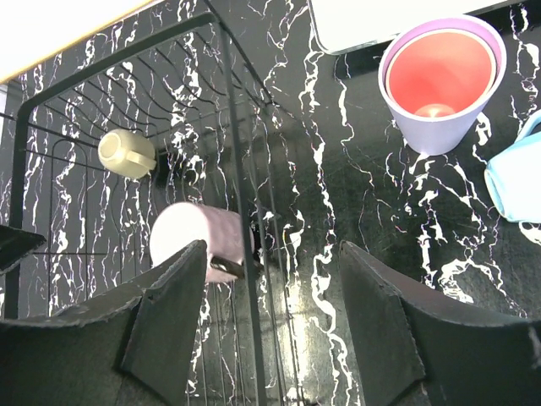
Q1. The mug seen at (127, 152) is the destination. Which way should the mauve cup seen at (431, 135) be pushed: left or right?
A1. left

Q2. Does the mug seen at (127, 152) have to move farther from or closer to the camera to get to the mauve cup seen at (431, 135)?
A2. closer

